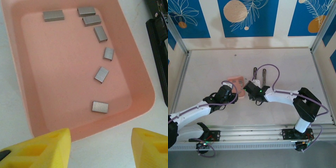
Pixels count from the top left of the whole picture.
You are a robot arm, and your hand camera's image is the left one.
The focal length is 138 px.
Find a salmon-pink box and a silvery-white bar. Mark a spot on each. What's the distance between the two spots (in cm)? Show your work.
Salmon-pink box: pixel (64, 70), depth ≈ 17.9 cm
Silvery-white bar: pixel (100, 107), depth ≈ 17.1 cm
Difference across the image ≈ 6.6 cm
Depth difference = 17.9 - 17.1 = 0.8 cm
Total distance = √(difference across the image² + depth difference²) = √(6.6² + 0.8²) = 6.6 cm
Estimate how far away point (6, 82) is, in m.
0.161
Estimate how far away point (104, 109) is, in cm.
17.2
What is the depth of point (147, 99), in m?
0.158
